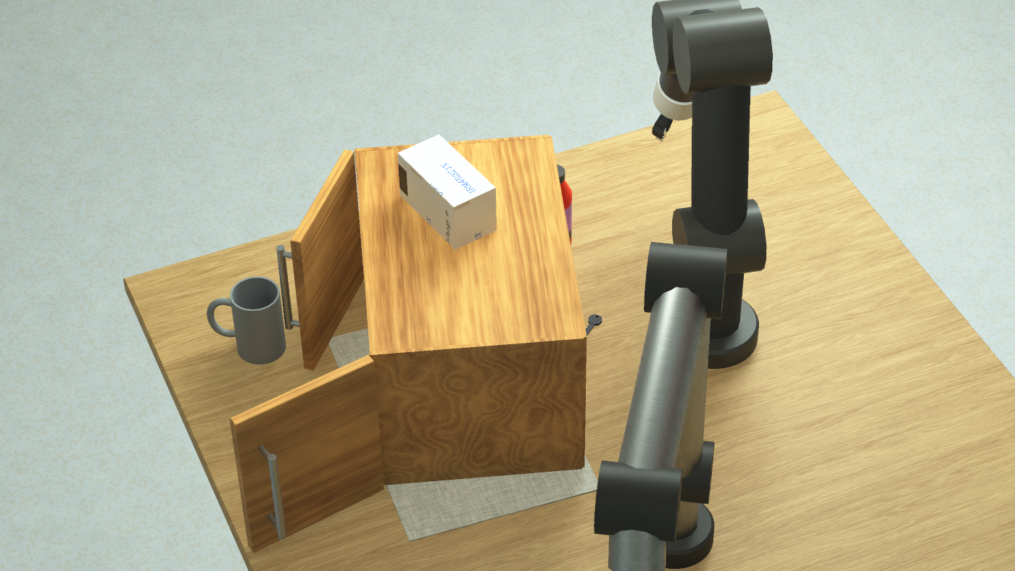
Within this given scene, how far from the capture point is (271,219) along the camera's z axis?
176.39 inches

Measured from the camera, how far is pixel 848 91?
187.13 inches

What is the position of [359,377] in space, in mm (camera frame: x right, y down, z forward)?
(-181, 112, 2700)

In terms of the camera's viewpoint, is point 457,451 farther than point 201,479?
No

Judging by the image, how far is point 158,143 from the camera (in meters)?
4.659

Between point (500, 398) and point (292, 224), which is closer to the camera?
point (500, 398)

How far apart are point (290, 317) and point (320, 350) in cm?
6.4

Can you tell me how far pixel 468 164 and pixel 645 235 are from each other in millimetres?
453

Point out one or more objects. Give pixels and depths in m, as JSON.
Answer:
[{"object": "box", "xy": [447, 191], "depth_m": 2.808}]

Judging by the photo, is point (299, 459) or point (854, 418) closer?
point (299, 459)

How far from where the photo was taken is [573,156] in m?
3.345

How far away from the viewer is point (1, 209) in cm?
451.2

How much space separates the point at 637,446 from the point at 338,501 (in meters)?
0.648

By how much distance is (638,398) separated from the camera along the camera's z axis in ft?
7.616

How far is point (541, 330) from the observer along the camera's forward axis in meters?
2.732

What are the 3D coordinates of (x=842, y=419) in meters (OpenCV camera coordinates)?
(0.446, 0.179, 2.947)

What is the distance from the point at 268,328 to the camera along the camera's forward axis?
2994mm

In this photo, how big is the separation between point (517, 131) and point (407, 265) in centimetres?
188.1
